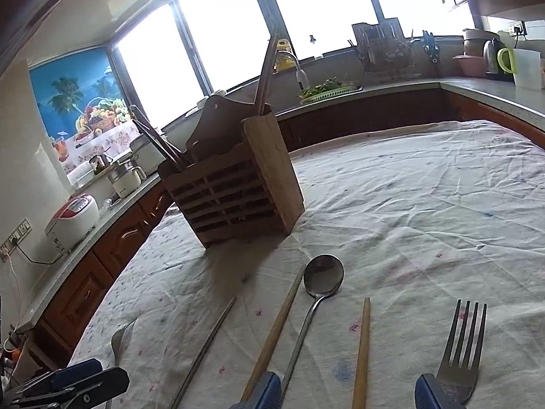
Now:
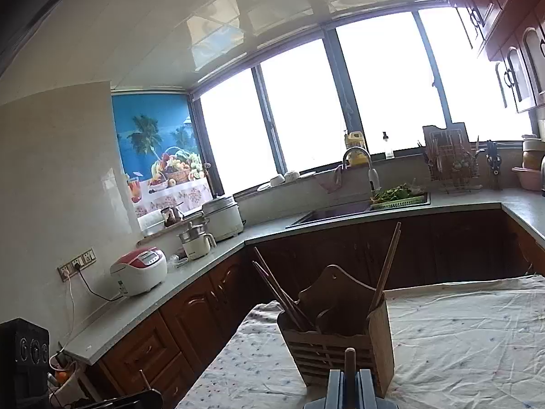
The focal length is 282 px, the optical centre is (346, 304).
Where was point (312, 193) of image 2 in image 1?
hidden
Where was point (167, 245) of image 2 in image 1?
[98, 191]
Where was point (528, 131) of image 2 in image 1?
[470, 26]
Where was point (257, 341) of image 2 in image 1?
[168, 231]
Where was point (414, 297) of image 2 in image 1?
[334, 148]
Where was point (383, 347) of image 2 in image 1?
[276, 164]
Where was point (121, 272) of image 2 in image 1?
[55, 228]
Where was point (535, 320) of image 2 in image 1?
[481, 148]
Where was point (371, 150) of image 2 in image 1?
[299, 56]
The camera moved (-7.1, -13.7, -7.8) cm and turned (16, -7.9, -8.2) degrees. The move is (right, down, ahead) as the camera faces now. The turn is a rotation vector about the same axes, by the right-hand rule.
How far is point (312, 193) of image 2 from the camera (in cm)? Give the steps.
In image 1: hidden, so can't triangulate
Estimated depth ≈ 188.8 cm
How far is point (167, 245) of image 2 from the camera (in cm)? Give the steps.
In image 1: (98, 191)
Lens distortion: too large to triangulate
Estimated depth ≈ 158.7 cm
